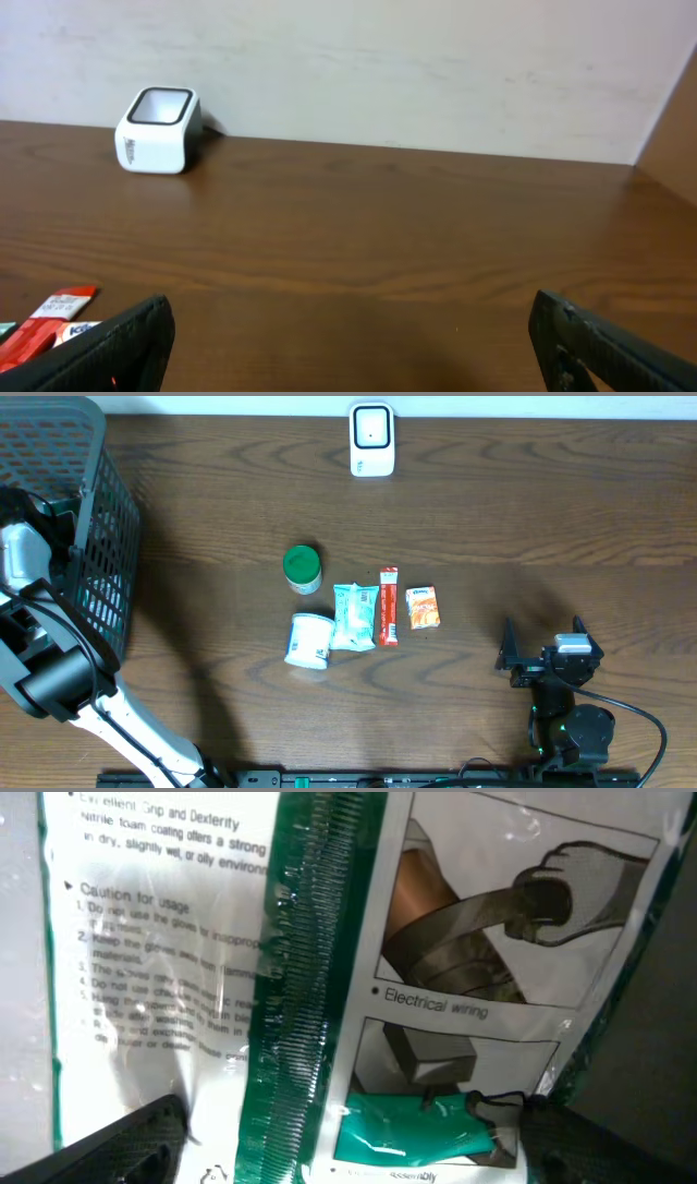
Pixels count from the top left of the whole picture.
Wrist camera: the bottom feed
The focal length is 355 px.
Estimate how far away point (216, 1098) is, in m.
0.088
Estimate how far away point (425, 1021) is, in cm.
8.1
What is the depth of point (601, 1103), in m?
0.089
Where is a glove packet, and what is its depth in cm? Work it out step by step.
Location: (326, 988)
Opposite edges: (52, 988), (619, 988)
Apparent span = 619 - 52 = 567 px
Real span: about 13.4 cm
Depth = focal length * real span / apparent span = 355 * 13.4 / 567 = 8.4 cm
